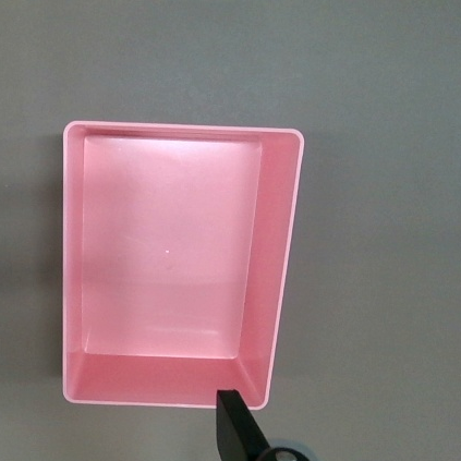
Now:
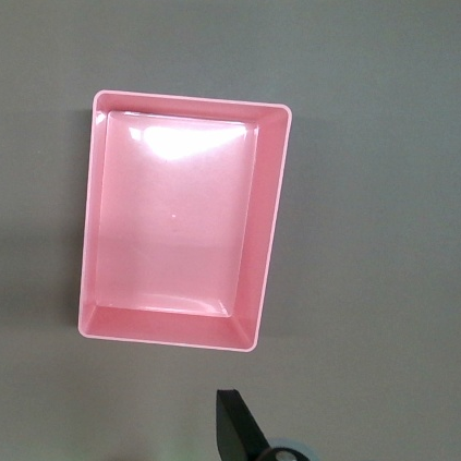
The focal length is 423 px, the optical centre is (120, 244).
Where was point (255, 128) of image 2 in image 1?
[258, 147]
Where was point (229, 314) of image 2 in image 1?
[234, 355]
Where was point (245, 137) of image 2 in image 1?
[247, 159]
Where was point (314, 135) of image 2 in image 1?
[326, 152]
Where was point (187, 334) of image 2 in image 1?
[188, 388]
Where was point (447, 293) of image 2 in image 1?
out of view
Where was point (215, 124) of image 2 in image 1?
[210, 145]
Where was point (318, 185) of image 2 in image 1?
[332, 209]
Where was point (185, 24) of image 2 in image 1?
[170, 27]
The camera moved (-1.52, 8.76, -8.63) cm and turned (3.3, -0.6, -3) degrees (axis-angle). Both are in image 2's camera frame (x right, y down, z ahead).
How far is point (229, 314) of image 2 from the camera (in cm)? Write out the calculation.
In image 1: (234, 355)
Lens distortion: small
Corrected for the turn = (234, 355) rotated by (-3.3, 0.6, 3) degrees = (234, 388)
Disparity in y = 388 - 314 = 74 px
Pixels from centre = 388 - 244 = 144 px
Depth = (focal length * move down - pixels from centre * move ahead) / disparity = (423 * 8.76 - 144 * (-8.63)) / 74 = (3705.48 - (-1242.72)) / 74 = 4948.2 / 74 = 66.9 cm
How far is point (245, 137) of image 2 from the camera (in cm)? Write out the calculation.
In image 1: (247, 159)
Lens distortion: small
Corrected for the turn = (247, 159) rotated by (-3.3, 0.6, 3) degrees = (254, 191)
Disparity in y = 191 - 137 = 54 px
Pixels from centre = 191 - 244 = -53 px
Depth = (focal length * move down - pixels from centre * move ahead) / disparity = (423 * 8.76 - (-53) * (-8.63)) / 54 = (3705.48 - 457.39) / 54 = 3248.09 / 54 = 60.1 cm
